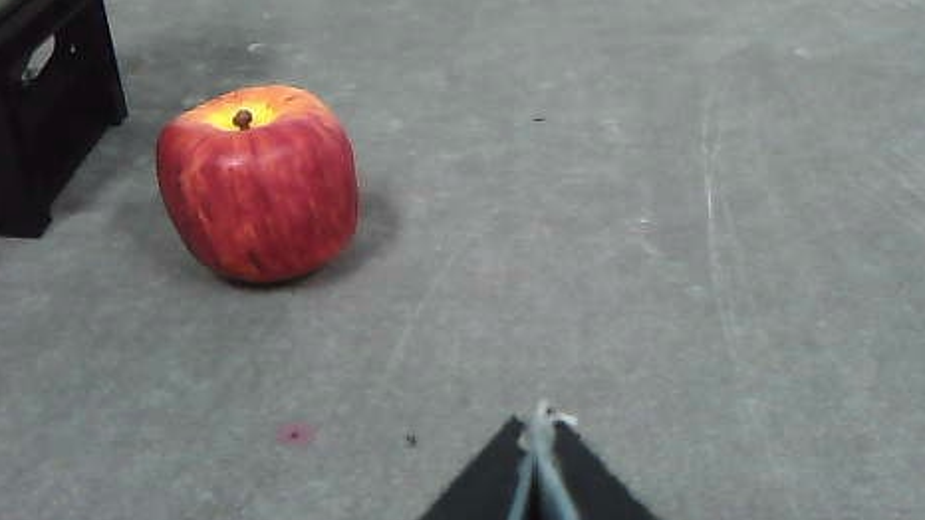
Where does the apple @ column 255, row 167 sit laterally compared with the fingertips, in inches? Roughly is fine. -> left by 4
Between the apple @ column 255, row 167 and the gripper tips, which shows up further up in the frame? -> the apple @ column 255, row 167
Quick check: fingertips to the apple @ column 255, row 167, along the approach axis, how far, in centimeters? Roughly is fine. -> 19
